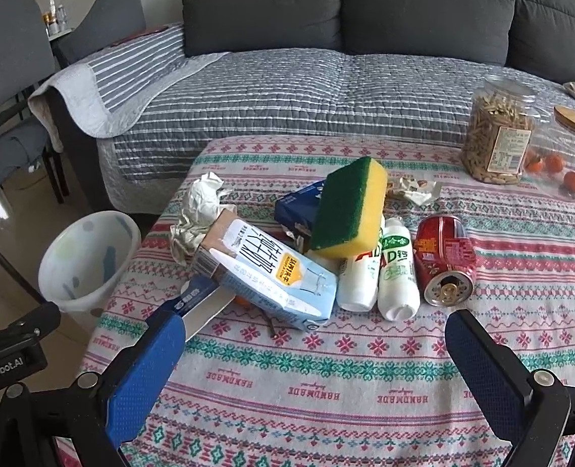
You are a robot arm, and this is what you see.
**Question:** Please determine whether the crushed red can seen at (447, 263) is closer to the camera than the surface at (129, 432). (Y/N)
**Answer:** N

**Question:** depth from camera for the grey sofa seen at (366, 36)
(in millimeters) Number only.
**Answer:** 795

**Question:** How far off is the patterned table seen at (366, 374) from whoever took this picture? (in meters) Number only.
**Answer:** 0.231

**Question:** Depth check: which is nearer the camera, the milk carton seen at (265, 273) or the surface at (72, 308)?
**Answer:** milk carton seen at (265, 273)

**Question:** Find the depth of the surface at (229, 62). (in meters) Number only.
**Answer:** 0.792

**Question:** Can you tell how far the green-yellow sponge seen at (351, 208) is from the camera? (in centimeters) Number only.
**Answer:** 25.5

